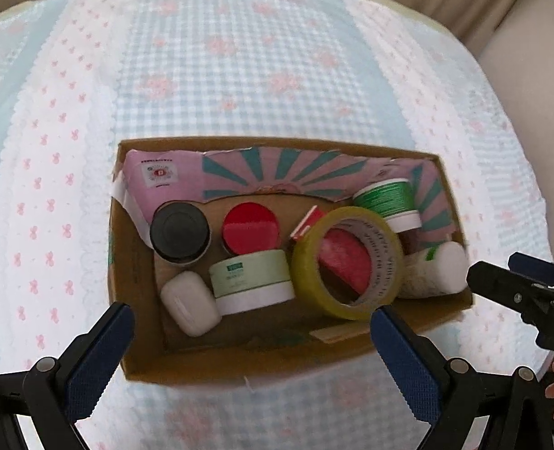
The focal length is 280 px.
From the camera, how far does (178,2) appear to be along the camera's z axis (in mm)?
361

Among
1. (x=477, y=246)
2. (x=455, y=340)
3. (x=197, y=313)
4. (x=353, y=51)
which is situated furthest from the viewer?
(x=353, y=51)

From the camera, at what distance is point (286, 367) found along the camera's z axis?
0.170 m

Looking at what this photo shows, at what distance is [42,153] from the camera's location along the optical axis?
0.245 metres

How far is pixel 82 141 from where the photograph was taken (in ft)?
0.865

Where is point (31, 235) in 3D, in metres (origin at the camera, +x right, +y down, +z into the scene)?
(-0.270, 0.011, 0.221)

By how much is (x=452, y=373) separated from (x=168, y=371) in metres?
0.168

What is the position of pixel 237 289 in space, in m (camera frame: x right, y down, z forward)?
(-0.030, 0.050, 0.211)

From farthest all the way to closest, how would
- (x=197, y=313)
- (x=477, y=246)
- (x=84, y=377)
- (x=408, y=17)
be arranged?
(x=408, y=17)
(x=477, y=246)
(x=197, y=313)
(x=84, y=377)

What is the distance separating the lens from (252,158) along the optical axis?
0.230 metres

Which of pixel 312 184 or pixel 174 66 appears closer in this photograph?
pixel 312 184

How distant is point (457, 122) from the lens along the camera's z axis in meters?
0.449

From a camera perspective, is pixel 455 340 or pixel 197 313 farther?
pixel 455 340

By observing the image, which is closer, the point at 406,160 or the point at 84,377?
the point at 84,377

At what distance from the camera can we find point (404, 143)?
385mm

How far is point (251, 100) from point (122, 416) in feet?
1.298

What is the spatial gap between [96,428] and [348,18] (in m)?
0.767

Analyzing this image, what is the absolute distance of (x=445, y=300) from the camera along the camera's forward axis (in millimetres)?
252

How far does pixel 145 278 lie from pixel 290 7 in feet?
1.720

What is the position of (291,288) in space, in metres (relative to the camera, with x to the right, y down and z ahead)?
(0.013, 0.052, 0.226)

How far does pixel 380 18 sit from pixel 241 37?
1.222 ft

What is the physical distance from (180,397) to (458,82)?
0.784 m

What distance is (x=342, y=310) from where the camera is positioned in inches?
8.33
